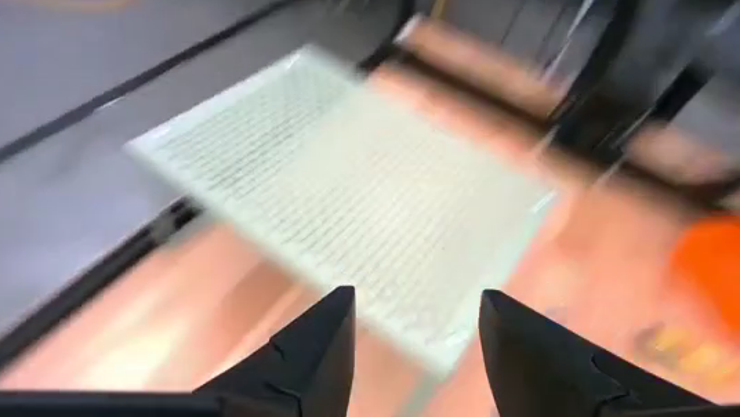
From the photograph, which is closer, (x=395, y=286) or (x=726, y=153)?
(x=395, y=286)

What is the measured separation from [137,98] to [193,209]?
1.773 metres

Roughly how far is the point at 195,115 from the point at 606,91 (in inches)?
21.78

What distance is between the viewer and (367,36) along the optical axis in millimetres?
2665

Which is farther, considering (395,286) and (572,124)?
(572,124)

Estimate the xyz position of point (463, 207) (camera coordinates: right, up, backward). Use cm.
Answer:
(8.3, 0.0, -40.1)

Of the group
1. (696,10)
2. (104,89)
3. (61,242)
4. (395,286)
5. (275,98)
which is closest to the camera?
(395,286)

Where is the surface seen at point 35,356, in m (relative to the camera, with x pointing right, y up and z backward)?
(-0.303, -0.134, -0.396)

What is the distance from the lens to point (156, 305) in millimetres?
447

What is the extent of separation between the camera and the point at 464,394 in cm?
44.6

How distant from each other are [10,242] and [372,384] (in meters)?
1.581

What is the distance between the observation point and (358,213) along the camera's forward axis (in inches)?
14.71

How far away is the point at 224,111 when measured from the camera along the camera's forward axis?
41.9 centimetres

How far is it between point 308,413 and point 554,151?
0.755m

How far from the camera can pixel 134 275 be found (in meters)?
0.464

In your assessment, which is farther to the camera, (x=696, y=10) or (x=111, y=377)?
(x=696, y=10)

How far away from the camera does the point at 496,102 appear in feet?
2.598

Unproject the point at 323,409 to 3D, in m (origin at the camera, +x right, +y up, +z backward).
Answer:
(-0.007, -0.032, -0.070)

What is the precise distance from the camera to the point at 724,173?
0.725 meters

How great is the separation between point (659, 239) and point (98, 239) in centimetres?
162.9

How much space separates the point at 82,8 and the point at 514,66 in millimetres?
2417

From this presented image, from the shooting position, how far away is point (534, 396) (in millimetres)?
75

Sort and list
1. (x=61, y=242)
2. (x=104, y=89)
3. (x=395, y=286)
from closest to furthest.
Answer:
(x=395, y=286)
(x=61, y=242)
(x=104, y=89)
